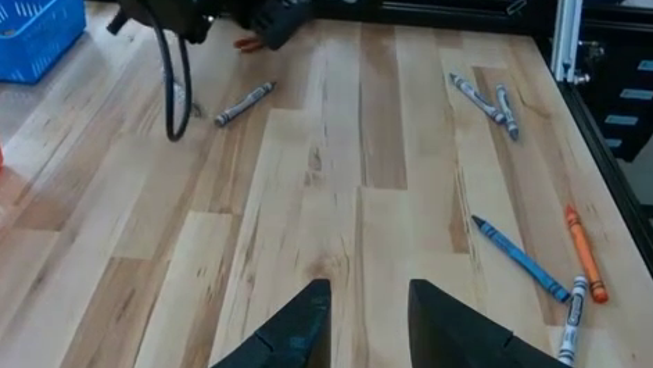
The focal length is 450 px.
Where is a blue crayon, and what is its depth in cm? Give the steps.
Location: (553, 288)
Endpoints: (473, 215), (567, 300)
Size in the image = sqrt((567 - 473)^2 + (300 - 215)^2) = 127 px
Physical size: about 9.2 cm
Depth = focal length * physical size / size in the image = 450 * 9.2 / 127 = 32.6 cm
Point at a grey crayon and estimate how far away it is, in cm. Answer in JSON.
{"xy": [266, 88], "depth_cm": 46.3}
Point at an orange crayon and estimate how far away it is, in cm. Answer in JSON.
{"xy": [577, 233], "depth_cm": 35.6}
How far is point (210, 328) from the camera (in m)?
0.29
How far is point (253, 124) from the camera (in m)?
0.43
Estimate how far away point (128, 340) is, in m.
0.28
